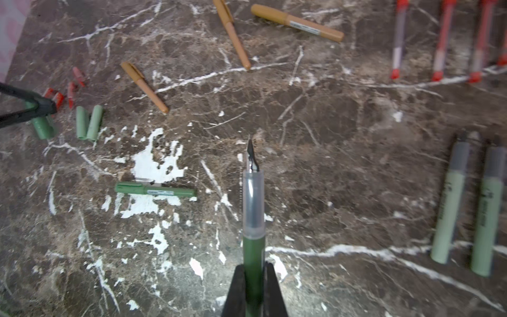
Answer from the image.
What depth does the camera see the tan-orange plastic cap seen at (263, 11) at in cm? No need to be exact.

Estimated at 25 cm.

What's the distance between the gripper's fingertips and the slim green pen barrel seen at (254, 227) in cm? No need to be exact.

The slim green pen barrel seen at (254, 227) is 2 cm away.

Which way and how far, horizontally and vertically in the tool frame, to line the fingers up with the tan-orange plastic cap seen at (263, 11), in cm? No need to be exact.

The sideways and vertical offset from the gripper's axis to the tan-orange plastic cap seen at (263, 11) is 2 cm right and 15 cm up.

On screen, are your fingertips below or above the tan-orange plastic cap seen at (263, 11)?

In the photo, the fingertips are below the tan-orange plastic cap seen at (263, 11).

